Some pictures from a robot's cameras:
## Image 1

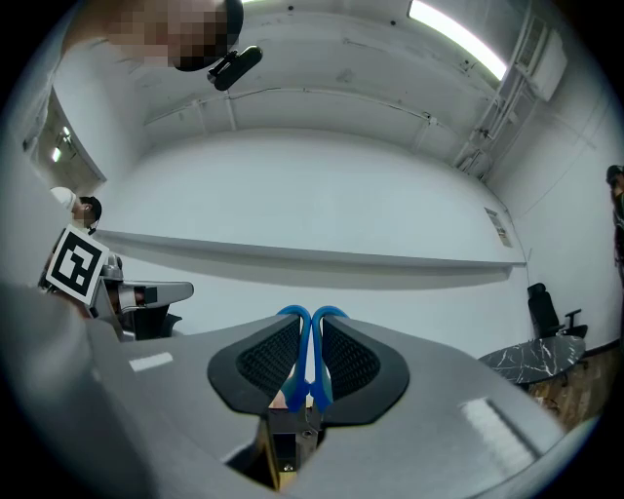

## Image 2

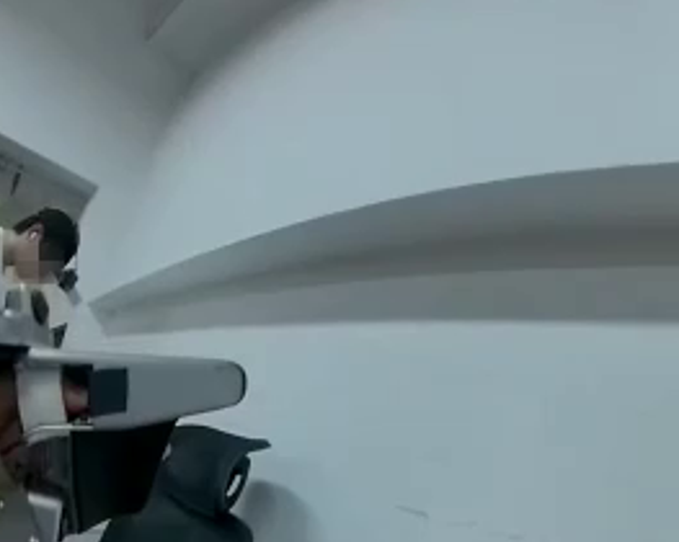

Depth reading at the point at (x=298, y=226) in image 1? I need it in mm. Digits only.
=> 803
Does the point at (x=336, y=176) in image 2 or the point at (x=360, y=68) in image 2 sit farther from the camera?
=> point at (x=360, y=68) in image 2
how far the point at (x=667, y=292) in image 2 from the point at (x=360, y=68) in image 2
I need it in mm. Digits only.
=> 931
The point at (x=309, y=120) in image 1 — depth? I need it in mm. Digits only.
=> 1411
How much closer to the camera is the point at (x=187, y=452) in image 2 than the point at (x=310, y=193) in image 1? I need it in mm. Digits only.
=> 135
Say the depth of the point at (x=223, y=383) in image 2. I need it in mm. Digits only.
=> 209
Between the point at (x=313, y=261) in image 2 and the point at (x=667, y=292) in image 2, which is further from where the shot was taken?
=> point at (x=313, y=261) in image 2
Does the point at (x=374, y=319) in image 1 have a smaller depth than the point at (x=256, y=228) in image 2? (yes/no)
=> Yes.
